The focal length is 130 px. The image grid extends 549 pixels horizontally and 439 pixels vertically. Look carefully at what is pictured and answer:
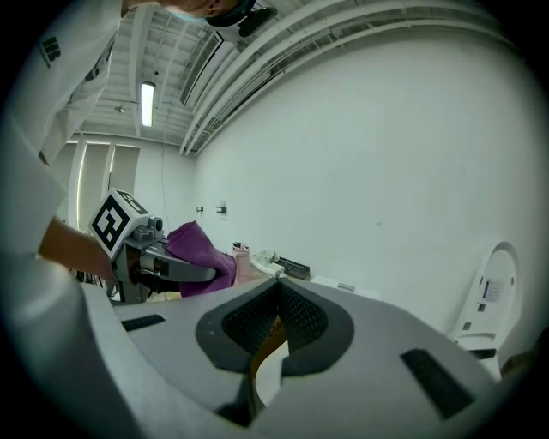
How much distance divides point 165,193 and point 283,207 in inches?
139.63

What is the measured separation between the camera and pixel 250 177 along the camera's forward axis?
1.385 meters

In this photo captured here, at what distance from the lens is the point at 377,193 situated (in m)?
0.610

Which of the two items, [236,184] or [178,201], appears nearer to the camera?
[236,184]

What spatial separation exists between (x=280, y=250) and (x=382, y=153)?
3.294ft

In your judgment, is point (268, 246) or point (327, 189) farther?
point (268, 246)

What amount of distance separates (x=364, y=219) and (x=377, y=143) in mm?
456

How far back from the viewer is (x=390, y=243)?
54.8 cm

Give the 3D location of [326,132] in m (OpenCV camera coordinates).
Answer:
(0.356, -0.589, 0.804)

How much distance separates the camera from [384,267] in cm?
55.7

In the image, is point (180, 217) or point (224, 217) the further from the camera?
point (180, 217)

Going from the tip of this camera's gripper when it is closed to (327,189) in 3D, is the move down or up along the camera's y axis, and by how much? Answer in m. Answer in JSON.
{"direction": "up", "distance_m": 0.215}

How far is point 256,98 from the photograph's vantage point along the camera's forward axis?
141.0 centimetres

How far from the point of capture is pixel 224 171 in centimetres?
186.7

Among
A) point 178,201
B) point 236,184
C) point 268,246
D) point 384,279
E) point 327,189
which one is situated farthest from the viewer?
point 178,201

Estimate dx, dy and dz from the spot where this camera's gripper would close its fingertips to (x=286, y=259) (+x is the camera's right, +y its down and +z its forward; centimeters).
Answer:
(8.4, 32.0, 92.7)

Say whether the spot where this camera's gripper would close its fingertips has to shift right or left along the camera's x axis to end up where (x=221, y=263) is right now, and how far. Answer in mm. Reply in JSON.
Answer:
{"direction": "left", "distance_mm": 72}

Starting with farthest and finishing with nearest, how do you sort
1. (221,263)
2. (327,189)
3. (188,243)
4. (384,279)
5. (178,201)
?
(178,201), (327,189), (384,279), (221,263), (188,243)

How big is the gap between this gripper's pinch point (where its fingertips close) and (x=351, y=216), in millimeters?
753

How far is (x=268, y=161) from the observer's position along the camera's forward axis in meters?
1.194

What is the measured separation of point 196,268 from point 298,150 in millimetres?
1049

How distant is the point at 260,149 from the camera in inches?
50.75

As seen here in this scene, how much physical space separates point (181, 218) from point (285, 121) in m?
3.484

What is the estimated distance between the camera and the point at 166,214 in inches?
111.26

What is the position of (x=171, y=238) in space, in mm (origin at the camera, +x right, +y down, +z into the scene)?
(-137, 32, 141)

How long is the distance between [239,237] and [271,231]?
21.95 inches

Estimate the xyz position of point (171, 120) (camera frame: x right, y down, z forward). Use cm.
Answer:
(-233.3, -209.6, 201.6)
